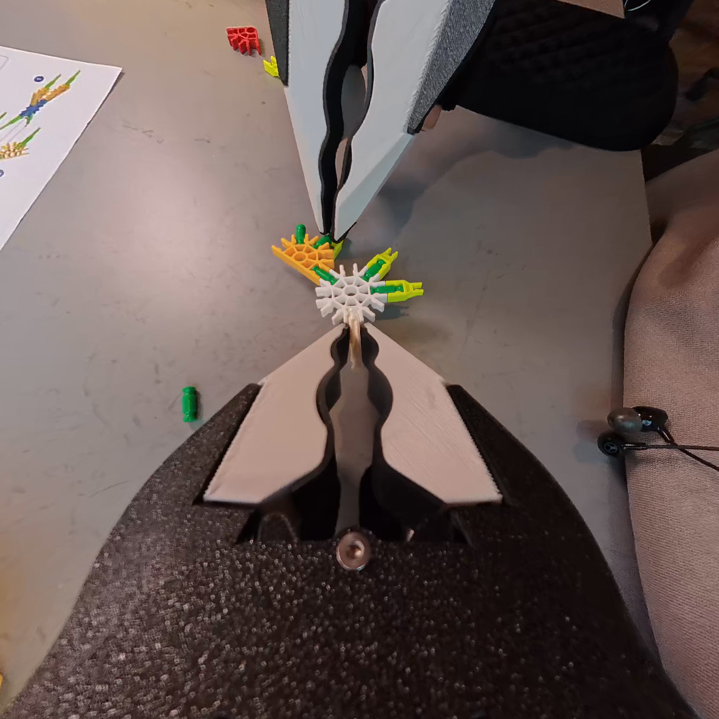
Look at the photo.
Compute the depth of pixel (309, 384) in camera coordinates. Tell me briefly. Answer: In camera coordinates, pixel (309, 384) has a depth of 9.7 cm.
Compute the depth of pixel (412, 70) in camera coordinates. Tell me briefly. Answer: In camera coordinates, pixel (412, 70) has a depth of 11.7 cm.
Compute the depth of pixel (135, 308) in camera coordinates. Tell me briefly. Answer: In camera coordinates, pixel (135, 308) has a depth of 17.3 cm.
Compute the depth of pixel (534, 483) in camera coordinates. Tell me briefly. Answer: In camera coordinates, pixel (534, 483) has a depth of 6.8 cm.
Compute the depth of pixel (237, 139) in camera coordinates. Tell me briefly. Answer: In camera coordinates, pixel (237, 139) has a depth of 21.4 cm.
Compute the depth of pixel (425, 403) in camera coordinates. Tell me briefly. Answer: In camera coordinates, pixel (425, 403) has a depth of 9.0 cm.
